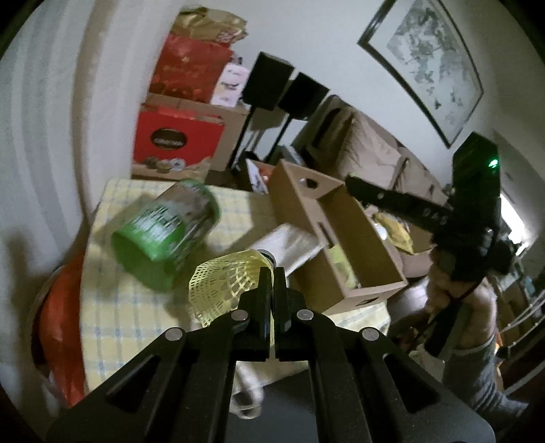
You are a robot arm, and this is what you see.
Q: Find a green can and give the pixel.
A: column 163, row 239
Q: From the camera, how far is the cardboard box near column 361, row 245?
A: Around 51.6 cm
